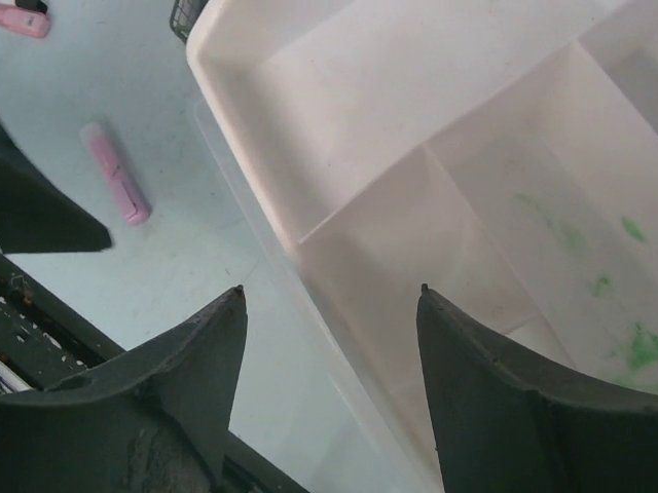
Input: How far is pixel column 148, row 63 from where the picture was taken?
[a] 100.0 cm
[b] 45.8 cm
Output: [b] 45.8 cm
Input: How far is pixel column 30, row 49 from where the picture was taken?
[a] 197.4 cm
[b] 98.1 cm
[c] 48.8 cm
Output: [c] 48.8 cm
Input: How far is pixel column 300, row 140 from where the picture was taken?
[a] 10.9 cm
[b] 37.3 cm
[c] 5.9 cm
[d] 20.2 cm
Output: [d] 20.2 cm
Input: How far is pixel column 40, row 380 from where the picture was taken?
[a] 9.4 cm
[b] 42.3 cm
[c] 20.0 cm
Output: [b] 42.3 cm
Input: How far is pixel column 538, row 464 from where the picture was taken?
[a] 13.3 cm
[b] 3.0 cm
[c] 6.3 cm
Output: [c] 6.3 cm
Input: How far is pixel column 96, row 211 from where the picture was taken?
[a] 44.3 cm
[b] 185.0 cm
[c] 90.5 cm
[d] 21.7 cm
Output: [a] 44.3 cm
Input: Is the separation between pixel column 295, row 137 and the camera under 30 cm?
[a] Yes
[b] No
Output: [a] Yes
